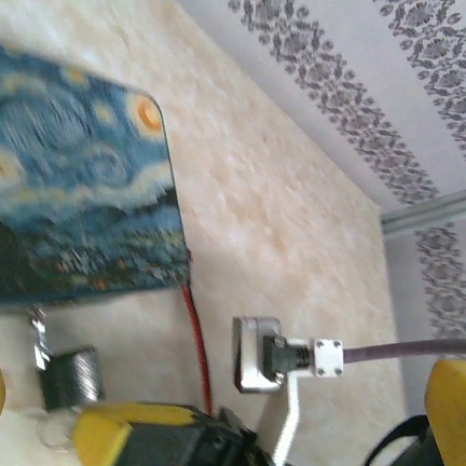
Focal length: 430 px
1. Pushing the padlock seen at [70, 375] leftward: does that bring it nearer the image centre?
no
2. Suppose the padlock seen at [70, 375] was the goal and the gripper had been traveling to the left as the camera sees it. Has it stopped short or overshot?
stopped short
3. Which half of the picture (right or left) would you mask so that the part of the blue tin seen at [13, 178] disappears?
left
